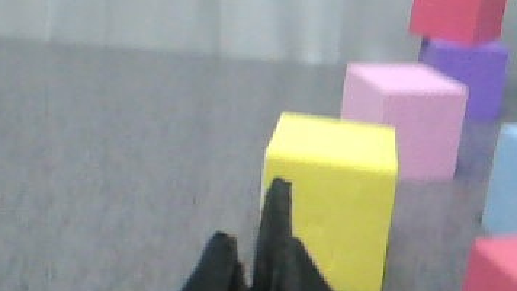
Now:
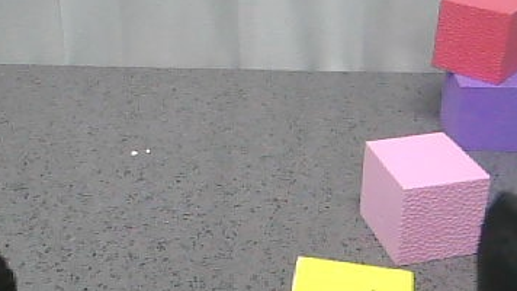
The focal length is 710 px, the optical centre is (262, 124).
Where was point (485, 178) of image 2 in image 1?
[462, 94]
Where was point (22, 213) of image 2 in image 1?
out of view
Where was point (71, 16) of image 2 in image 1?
out of view
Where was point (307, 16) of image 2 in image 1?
[288, 6]
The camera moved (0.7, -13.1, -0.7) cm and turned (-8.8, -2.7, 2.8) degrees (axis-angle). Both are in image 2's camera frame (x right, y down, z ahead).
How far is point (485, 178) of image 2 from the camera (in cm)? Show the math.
Match in image 1: (462, 94)
Lens distortion: small
With the camera's turn undone = (462, 94) rotated by (8.8, 2.7, -2.8) degrees = (499, -29)
Parallax in y = -29 - 178 = -207 px
Pixels from centre = -29 - 124 = -153 px
Depth = (focal length * move down - pixels from centre * move ahead) / parallax = (710 * (-13.1) - (-153) * (-0.7)) / (-207) = (-9301 - 107.1) / (-207) = -9408.1 / (-207) = 45.4 cm
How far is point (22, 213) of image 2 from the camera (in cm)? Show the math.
Match in image 1: out of view, so can't triangulate
Estimated depth: about 51.7 cm
